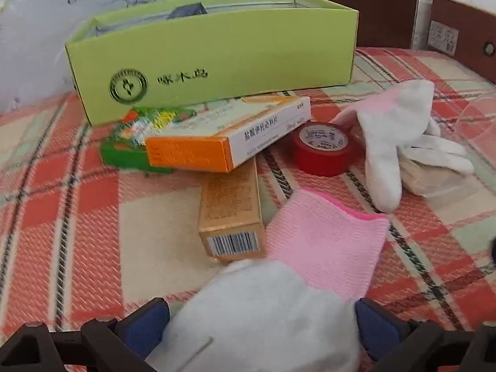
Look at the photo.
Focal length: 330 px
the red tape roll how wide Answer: 4.2 centimeters
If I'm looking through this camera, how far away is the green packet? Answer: 22.2 centimeters
